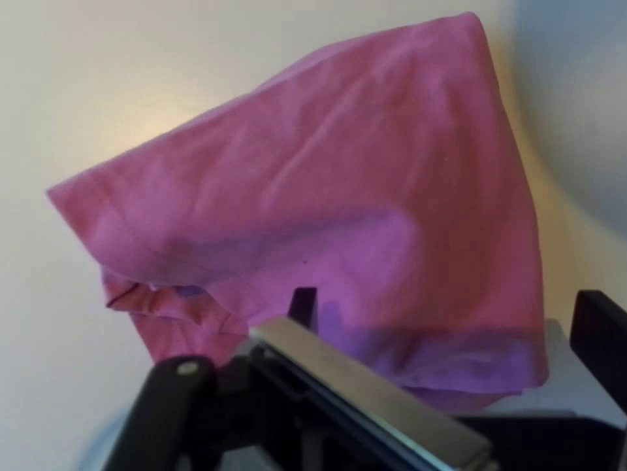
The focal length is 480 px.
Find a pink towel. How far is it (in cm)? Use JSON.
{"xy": [338, 185], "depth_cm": 17.7}
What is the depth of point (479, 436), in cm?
7.6
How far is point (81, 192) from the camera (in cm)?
17.3
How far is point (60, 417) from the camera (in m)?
0.220
